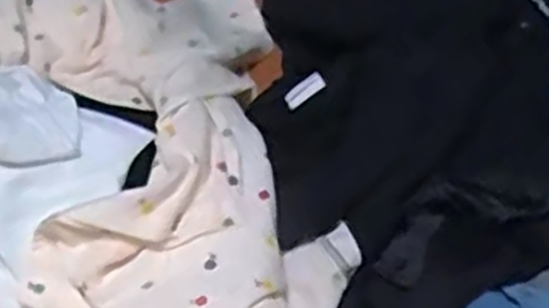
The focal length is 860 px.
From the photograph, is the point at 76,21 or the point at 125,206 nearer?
the point at 125,206

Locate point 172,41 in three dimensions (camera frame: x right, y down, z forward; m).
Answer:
(-0.101, -0.111, 0.839)

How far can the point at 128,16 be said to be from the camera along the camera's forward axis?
2.806 ft

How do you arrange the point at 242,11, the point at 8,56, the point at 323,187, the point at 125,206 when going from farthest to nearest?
1. the point at 242,11
2. the point at 8,56
3. the point at 323,187
4. the point at 125,206

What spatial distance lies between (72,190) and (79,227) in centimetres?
5.8

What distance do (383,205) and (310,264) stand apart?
8.0 centimetres

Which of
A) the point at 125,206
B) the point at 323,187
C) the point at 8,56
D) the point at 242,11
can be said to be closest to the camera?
the point at 125,206

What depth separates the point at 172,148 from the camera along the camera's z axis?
0.684m

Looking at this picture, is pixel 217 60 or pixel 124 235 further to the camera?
pixel 217 60

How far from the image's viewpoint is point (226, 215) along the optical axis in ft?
2.168

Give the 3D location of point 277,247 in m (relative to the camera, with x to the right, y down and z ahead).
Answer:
(0.002, 0.071, 0.652)

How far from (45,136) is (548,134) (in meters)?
0.428

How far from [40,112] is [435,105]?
333 millimetres

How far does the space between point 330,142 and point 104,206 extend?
20.4cm

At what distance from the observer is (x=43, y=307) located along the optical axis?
0.646 m

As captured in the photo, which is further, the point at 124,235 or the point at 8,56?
the point at 8,56

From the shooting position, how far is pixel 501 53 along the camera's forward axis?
0.779 m

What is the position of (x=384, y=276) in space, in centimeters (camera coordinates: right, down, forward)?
(8.7, 9.7, 67.9)

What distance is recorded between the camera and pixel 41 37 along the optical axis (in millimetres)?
839

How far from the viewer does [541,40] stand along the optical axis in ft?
2.611

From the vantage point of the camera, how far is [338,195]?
695 mm

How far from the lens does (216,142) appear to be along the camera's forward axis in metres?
0.691

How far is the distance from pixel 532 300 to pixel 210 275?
258 mm
